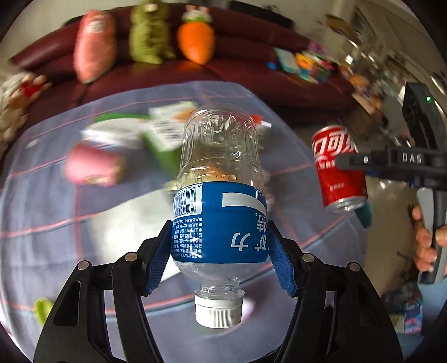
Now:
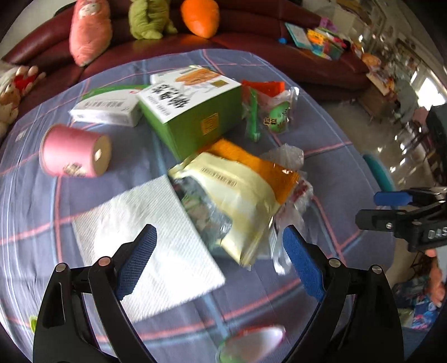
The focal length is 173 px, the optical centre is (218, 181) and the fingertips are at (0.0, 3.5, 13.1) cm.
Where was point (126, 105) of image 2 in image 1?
[134, 133]
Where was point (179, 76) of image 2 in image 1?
[175, 113]
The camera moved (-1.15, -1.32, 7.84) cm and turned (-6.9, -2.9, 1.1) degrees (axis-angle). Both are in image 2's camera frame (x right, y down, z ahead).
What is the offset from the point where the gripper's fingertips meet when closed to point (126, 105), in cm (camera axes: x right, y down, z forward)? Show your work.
Match in image 1: (134, 133)
Lens distortion: too large to triangulate
Estimated depth ~ 21.0 cm
Right of the camera ~ -13.6 cm
Down from the camera ~ -11.2 cm
Offset = (right, down, depth) - fingertips = (-13.6, -11.2, 21.0) - (0.0, 3.5, 13.1) = (-13.6, -14.7, 7.9) cm
Between the fingers? no
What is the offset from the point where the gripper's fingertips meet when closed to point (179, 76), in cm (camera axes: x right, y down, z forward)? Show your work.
Match in image 1: (175, 113)
Lens distortion: too large to triangulate
Estimated depth ~ 18.7 cm
Right of the camera ~ -5.0 cm
Down from the camera ~ -13.5 cm
Offset = (right, down, depth) - fingertips = (-5.0, -13.5, 18.7) - (0.0, 3.5, 13.1) = (-5.0, -17.0, 5.6) cm
Between the fingers? no
